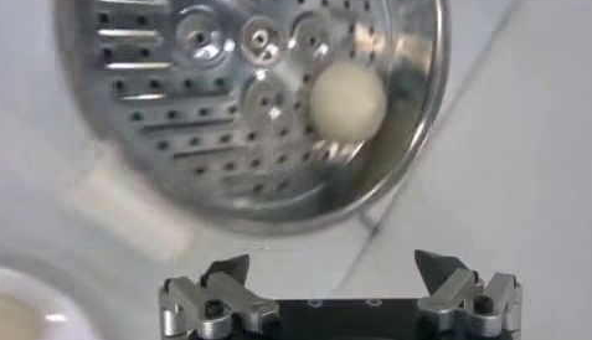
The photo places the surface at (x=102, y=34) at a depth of 29 cm.
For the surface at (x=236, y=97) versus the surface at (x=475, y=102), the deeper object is the surface at (x=475, y=102).
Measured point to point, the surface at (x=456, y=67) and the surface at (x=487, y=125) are 12 cm apart.
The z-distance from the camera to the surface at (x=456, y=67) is 65 cm.
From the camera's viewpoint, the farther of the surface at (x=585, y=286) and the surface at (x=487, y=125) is the surface at (x=487, y=125).
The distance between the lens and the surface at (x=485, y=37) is 68 cm.
